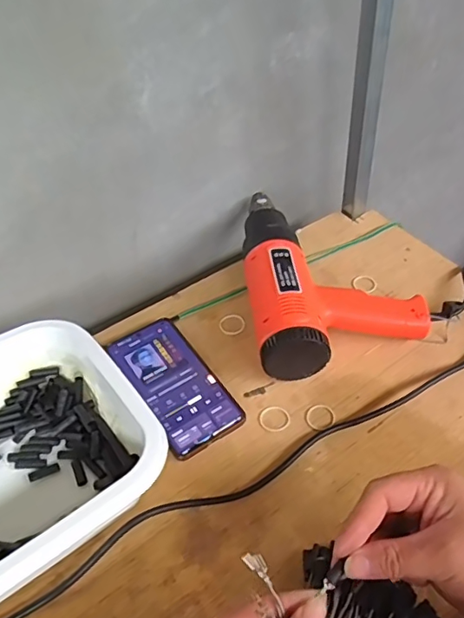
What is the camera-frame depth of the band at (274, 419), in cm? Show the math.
Edge pixels: (257, 419), (290, 419)
Physical span across the view ≈ 3.3 cm
Span in the image = 290 - 257 = 33 px
Focal length ≈ 520 px
Distance = focal length × physical span / span in the image = 520 × 3.3 / 33 = 52.0 cm
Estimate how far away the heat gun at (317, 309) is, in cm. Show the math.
Edge pixels: (265, 194), (266, 374)
Physical span across the view ≈ 21.0 cm
Span in the image = √((266 - 265)² + (374 - 194)²) = 180 px
Distance = focal length × physical span / span in the image = 520 × 21.0 / 180 = 60.7 cm
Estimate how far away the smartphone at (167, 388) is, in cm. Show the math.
Edge pixels: (141, 328), (214, 441)
Physical span across the view ≈ 13.7 cm
Span in the image = √((214 - 141)² + (441 - 328)²) = 135 px
Distance = focal length × physical span / span in the image = 520 × 13.7 / 135 = 52.8 cm
